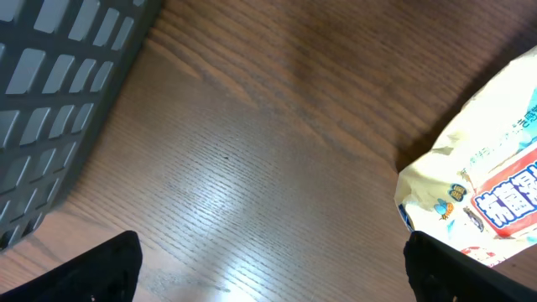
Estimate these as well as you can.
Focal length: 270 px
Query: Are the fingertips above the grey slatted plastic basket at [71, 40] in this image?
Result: No.
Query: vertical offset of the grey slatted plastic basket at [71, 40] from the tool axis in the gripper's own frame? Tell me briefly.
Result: Move 2.4 inches up.
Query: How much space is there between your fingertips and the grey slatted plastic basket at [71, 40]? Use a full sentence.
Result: Measured from the fingertips, the grey slatted plastic basket at [71, 40] is 6.3 inches away.
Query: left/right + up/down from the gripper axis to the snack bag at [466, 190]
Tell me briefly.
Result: Go 6.3 inches right and 2.0 inches down.
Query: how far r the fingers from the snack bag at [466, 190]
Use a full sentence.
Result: From the end effector fingertips to the snack bag at [466, 190] it is 8.0 inches.
